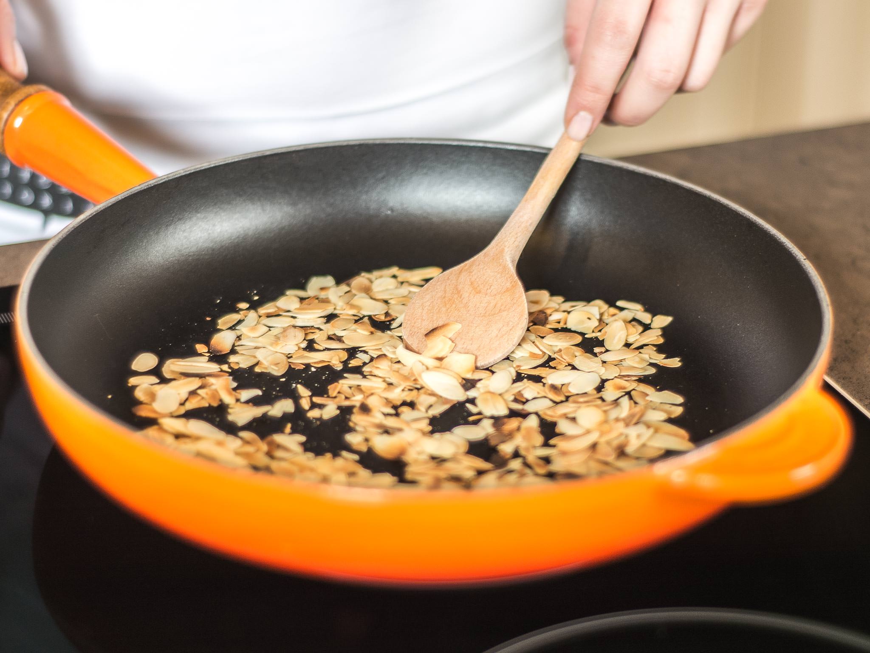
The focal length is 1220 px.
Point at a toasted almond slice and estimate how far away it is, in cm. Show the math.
Location: (193, 367)
Endpoints: (168, 365), (220, 369)
Apparent span = sqrt((220 - 168)^2 + (369 - 365)^2) = 52 px
True span: about 1.9 cm
Depth = focal length * true span / apparent span = 1220 * 1.9 / 52 = 44.6 cm
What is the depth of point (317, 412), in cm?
42.0
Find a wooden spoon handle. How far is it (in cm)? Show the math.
Location: (537, 200)
Endpoints: (504, 253), (573, 140)
Apparent span = sqrt((573 - 504)^2 + (253 - 140)^2) = 132 px
True span: about 5.2 cm
Depth = focal length * true span / apparent span = 1220 * 5.2 / 132 = 48.1 cm
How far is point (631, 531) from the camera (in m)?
0.334
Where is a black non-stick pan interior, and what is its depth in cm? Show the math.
Location: (427, 226)
Endpoints: (49, 251), (817, 281)
Apparent span = sqrt((817 - 49)^2 + (281 - 251)^2) = 769 px
True span: about 30.4 cm
Depth = focal length * true span / apparent span = 1220 * 30.4 / 769 = 48.2 cm
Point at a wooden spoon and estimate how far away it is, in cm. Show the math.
Location: (491, 277)
Endpoints: (421, 352), (577, 141)
Apparent span = sqrt((577 - 421)^2 + (352 - 141)^2) = 262 px
True span: about 9.9 cm
Depth = focal length * true span / apparent span = 1220 * 9.9 / 262 = 46.1 cm
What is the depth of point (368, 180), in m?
0.517
